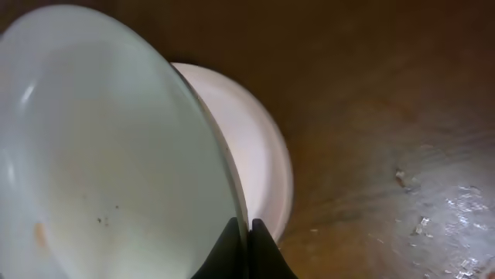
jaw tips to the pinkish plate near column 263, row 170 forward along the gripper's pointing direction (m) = 0.106
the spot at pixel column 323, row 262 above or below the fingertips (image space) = below
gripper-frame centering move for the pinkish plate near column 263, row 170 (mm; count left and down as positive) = (-14, 39)
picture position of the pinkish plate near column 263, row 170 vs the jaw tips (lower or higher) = higher
